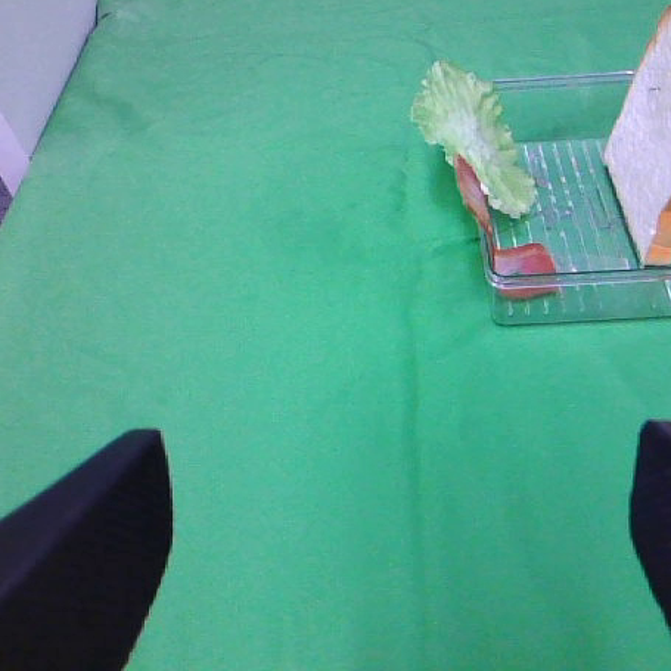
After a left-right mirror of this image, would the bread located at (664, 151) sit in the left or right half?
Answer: Left
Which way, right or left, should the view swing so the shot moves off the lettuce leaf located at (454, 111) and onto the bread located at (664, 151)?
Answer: Right
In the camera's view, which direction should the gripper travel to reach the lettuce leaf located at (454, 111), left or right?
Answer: Right
